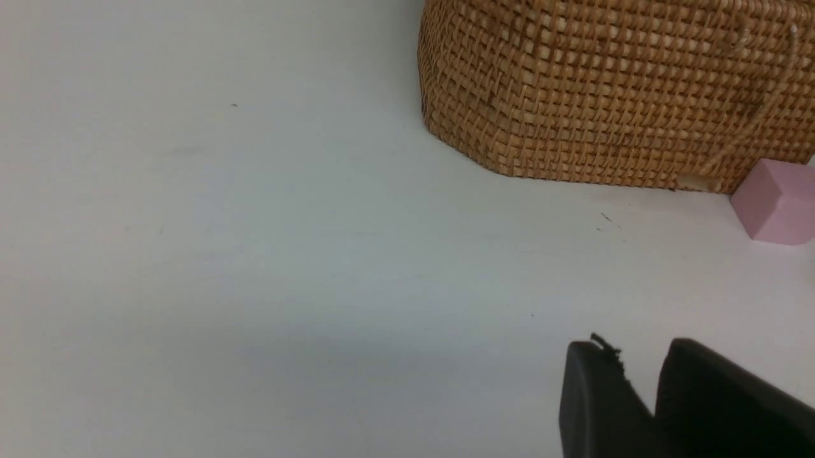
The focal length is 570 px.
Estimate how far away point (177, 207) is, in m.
0.273
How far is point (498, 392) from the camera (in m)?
0.234
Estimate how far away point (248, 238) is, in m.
0.267
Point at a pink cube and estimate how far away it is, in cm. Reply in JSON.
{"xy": [773, 198], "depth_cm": 32.2}
